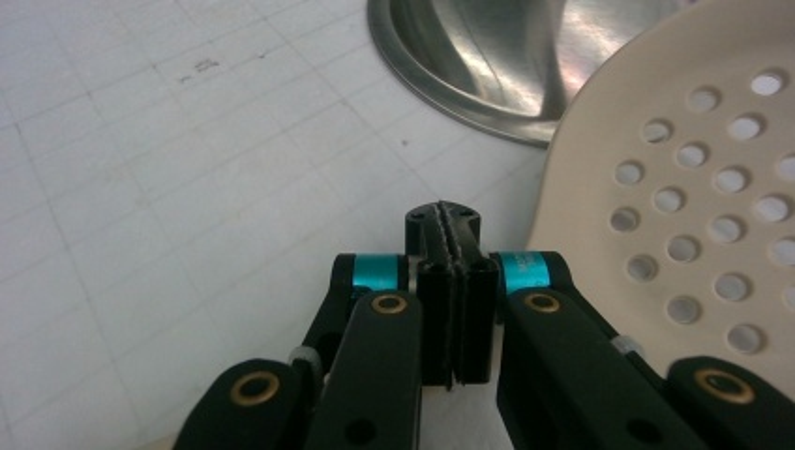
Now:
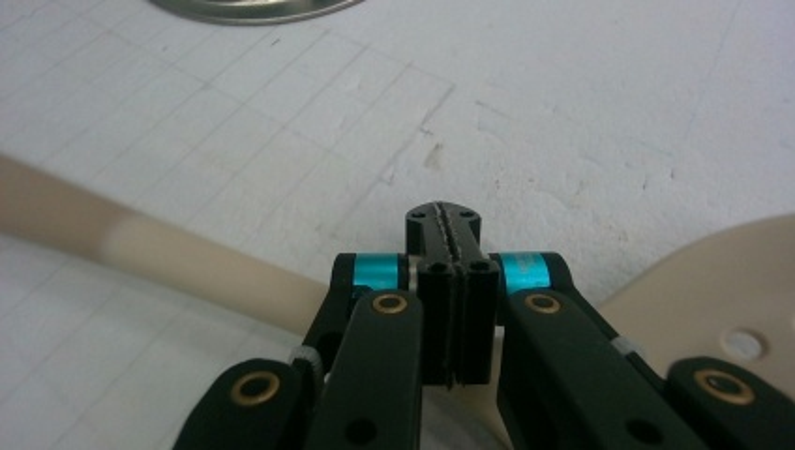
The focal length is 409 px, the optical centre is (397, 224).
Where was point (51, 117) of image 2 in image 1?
[270, 205]
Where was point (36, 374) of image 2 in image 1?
out of view
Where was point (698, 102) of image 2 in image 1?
out of view
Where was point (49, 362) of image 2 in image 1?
out of view
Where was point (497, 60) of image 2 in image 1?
out of view
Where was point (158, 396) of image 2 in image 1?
out of view
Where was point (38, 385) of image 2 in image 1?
out of view
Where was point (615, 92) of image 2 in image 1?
out of view
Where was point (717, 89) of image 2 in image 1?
out of view
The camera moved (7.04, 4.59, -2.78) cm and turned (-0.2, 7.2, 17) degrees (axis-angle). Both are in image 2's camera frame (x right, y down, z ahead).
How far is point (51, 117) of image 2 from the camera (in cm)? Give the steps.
In image 1: (270, 205)
Lens distortion: small
With the camera's turn undone = (270, 205) rotated by (0.2, -7.2, -17) degrees = (212, 250)
Shift in x = 212 − 51 = 161 px
Pixels from centre = 212 − 397 = -185 px
Depth = (focal length × move right − pixels from centre × move ahead) / shift = (409 × 7.04 − (-185) × (-2.78)) / 161 = (2879.36 − 514.3) / 161 = 2365.06 / 161 = 14.7 cm
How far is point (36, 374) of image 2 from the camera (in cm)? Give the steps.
In image 1: out of view, so can't triangulate
Estimated depth ≈ 10.2 cm
